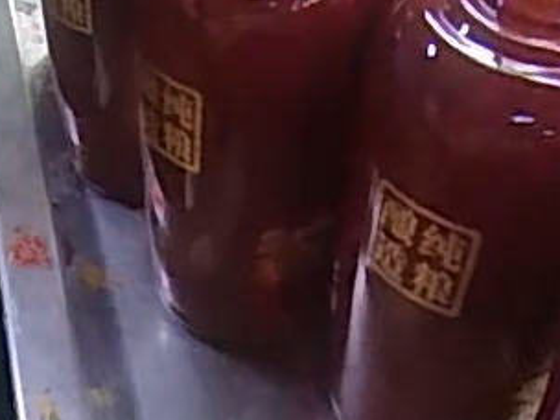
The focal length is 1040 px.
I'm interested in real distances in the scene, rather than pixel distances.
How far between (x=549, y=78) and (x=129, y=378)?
19.5 centimetres

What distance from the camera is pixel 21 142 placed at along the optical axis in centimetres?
49.5

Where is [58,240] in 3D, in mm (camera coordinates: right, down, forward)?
(-93, 13, 428)

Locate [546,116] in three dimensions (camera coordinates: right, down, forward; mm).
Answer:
(64, -23, 263)

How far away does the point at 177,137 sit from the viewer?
1.075 feet

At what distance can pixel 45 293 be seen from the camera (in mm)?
405

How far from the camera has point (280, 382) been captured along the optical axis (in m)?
0.385

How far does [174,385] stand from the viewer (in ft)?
1.255

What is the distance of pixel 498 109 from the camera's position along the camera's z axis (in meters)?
0.267

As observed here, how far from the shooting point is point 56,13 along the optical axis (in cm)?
39.8

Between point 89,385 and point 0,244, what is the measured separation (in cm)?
8.0

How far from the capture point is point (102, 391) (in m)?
0.375

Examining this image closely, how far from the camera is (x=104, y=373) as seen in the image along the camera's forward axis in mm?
381

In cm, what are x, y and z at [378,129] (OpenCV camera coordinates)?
(2.7, -2.2, 29.1)

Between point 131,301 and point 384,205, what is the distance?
15.7 centimetres
